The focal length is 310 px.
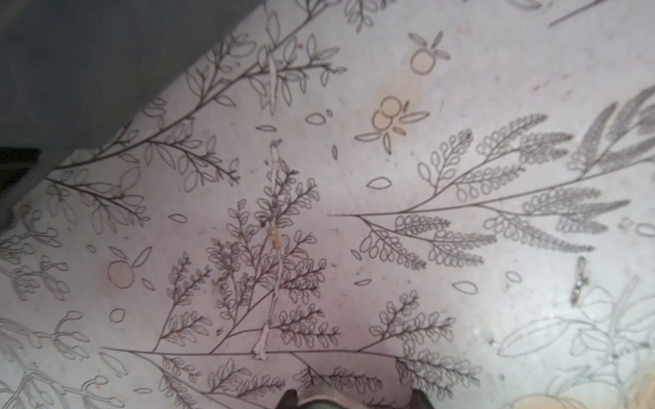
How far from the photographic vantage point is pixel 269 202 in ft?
0.30

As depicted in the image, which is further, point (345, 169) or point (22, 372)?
point (22, 372)

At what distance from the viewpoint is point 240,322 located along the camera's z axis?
0.10 meters

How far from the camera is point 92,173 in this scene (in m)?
0.10

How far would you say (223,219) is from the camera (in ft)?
0.31

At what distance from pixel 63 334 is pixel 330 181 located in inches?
4.13

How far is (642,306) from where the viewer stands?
0.07 m

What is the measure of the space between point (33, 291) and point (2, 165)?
5.7 cm

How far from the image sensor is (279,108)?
8.8cm

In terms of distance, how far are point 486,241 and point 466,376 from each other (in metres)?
0.04

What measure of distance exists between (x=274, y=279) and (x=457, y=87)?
0.07 m

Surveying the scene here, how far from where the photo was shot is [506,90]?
2.95 inches

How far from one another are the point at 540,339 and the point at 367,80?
0.08 metres

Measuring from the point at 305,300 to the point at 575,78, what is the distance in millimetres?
89

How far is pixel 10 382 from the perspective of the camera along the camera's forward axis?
0.392ft

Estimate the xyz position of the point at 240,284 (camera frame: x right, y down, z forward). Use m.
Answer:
(-0.026, 0.023, 0.096)

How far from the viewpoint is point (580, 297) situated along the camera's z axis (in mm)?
76

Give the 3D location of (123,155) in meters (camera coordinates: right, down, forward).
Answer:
(-0.059, -0.013, 0.099)

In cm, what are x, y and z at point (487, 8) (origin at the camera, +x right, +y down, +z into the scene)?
(3.9, -4.4, 7.4)

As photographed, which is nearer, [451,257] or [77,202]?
[451,257]
